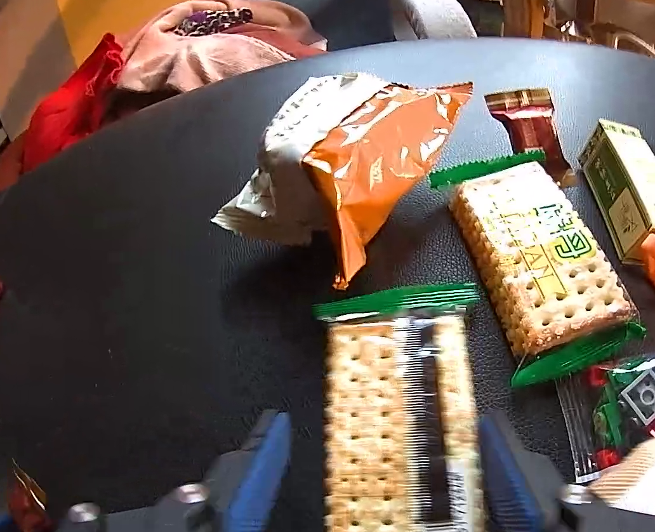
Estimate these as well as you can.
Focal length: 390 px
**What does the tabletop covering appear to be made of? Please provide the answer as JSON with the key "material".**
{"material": "leather or imitation leather"}

**What is the depth value of the small brown packet at (532,125)? Round it.**
0.18 m

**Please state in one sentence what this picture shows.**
The picture shows several packaged snacks and other small items on a dark surface, with a gripper visible at the bottom edge.

**Estimate the camera's range to the orange-and-white bag at (363,166). Round it.**
0.14 m

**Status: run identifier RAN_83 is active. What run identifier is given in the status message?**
The run identifier is RAN_83.

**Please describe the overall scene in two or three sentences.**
A dark, rounded surface holds two clear packets of crackers with green ends, a crumpled orange and white bag, a small carton and other small wrapped items. The fingers of a gripper, with blue pads, are positioned on either side of the nearer cracker packet. Fabric in red and pink is piled in the background at the upper left.

